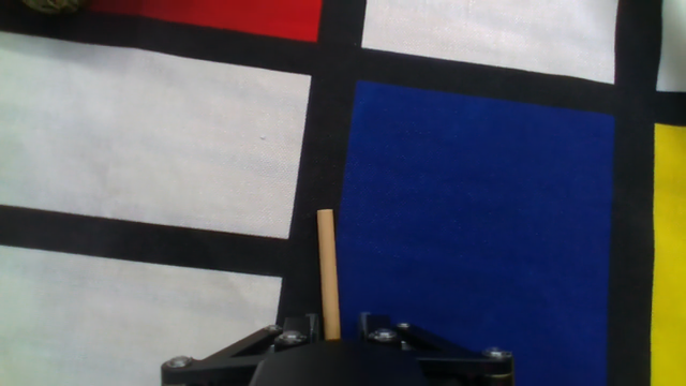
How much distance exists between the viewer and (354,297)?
26.8 centimetres

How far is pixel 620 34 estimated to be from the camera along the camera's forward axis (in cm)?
30.6

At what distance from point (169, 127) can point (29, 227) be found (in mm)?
90

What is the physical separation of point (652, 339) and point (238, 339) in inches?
9.16

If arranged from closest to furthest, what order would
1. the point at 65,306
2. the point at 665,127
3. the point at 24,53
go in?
the point at 65,306 → the point at 24,53 → the point at 665,127

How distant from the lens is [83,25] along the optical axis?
0.28 m

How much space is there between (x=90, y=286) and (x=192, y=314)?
5.5 cm

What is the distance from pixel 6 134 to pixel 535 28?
1.032 ft

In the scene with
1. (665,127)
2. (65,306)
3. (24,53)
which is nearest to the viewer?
(65,306)

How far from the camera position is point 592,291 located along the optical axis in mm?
279

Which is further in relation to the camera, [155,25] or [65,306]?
[155,25]

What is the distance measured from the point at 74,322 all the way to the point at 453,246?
20.8 cm

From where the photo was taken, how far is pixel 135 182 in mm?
269

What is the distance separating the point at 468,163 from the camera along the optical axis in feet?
0.94

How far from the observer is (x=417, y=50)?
295 millimetres

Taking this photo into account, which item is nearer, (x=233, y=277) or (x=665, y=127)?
(x=233, y=277)

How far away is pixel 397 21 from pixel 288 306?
0.591 ft

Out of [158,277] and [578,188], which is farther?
[578,188]

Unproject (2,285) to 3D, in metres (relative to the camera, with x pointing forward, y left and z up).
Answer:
(0.254, 0.180, -0.051)

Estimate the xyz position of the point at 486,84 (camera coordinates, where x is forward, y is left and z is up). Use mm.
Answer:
(295, -85, 63)

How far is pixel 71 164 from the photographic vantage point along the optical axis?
0.27 meters

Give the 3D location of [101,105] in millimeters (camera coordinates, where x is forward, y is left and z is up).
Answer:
(274, 138, 47)

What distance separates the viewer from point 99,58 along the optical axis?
27.9 cm
